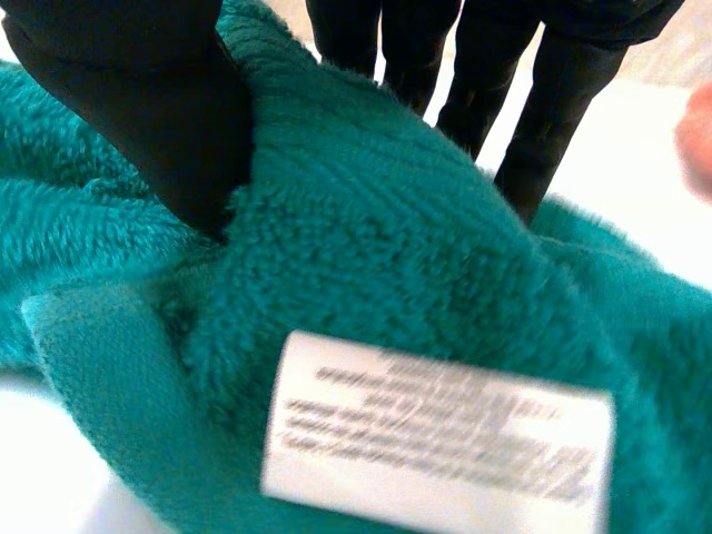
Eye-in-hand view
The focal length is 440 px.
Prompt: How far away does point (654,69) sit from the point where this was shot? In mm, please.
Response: Approximately 544 mm.

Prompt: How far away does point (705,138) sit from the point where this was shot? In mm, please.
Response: Approximately 270 mm.

